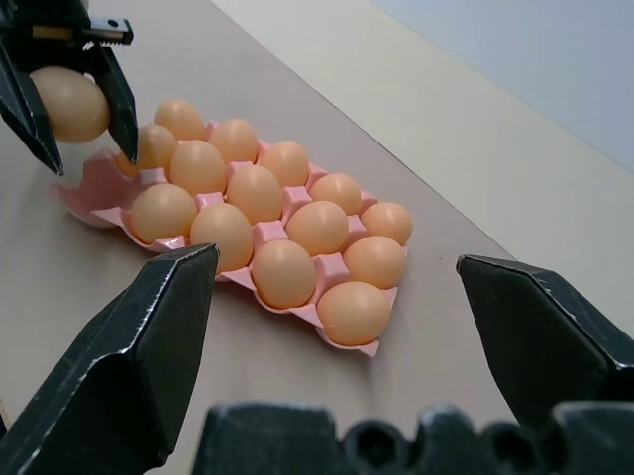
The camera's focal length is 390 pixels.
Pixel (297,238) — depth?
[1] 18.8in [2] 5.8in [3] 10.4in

3

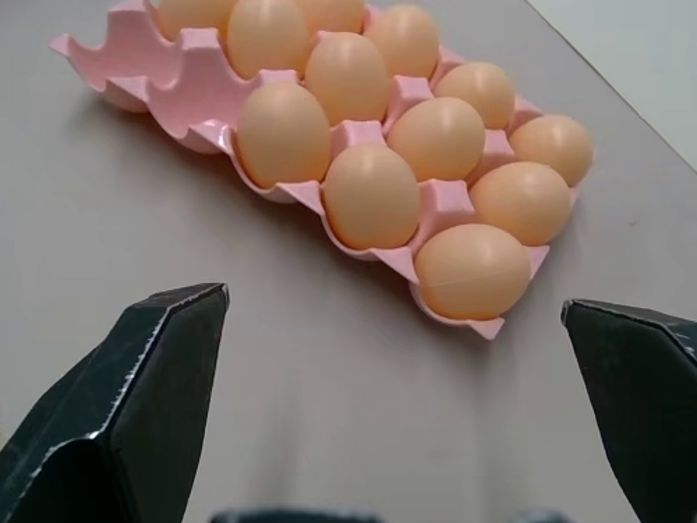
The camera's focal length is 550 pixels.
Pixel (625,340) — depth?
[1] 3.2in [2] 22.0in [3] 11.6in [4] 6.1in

1

